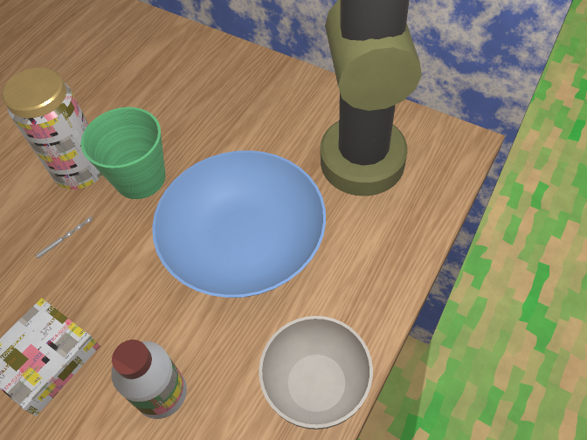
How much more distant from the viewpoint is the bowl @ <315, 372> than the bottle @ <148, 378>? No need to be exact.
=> 8 cm
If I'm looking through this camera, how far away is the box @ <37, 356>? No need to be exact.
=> 57 cm
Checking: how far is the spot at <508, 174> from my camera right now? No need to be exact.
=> 174 cm
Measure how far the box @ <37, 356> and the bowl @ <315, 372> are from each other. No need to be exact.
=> 27 cm
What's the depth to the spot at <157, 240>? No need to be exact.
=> 62 cm
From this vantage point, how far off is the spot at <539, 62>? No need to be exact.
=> 68 cm
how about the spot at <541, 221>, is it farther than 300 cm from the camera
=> no
